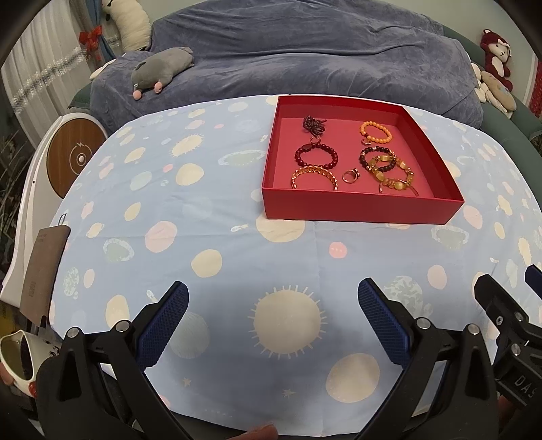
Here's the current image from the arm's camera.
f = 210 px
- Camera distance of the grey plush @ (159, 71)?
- 73.0 cm
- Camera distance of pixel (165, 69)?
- 74.4 cm
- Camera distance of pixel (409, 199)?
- 18.0 cm
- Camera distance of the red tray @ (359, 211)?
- 20.7 cm
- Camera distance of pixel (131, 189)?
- 29.8 cm
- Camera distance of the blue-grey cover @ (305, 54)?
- 83.6 cm
